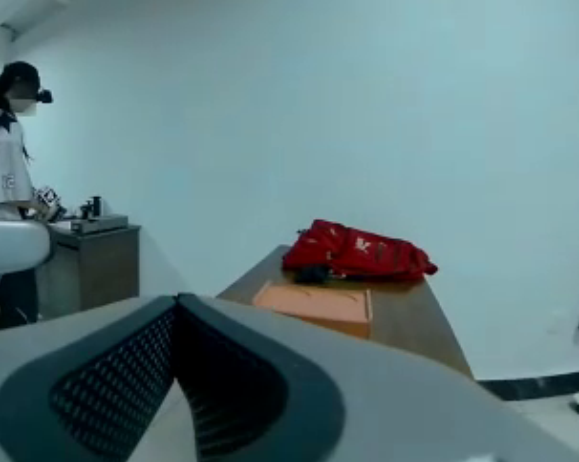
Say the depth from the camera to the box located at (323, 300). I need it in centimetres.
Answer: Close to 67.6 cm.
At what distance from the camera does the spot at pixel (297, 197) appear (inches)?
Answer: The spot at pixel (297, 197) sits about 55.1 in away.
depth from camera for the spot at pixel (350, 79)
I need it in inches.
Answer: Close to 48.9 in.
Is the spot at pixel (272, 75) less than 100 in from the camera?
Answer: Yes.
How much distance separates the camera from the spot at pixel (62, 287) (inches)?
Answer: About 52.2 in from the camera.
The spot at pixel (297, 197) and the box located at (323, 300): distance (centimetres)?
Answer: Looks like 78.8 cm.
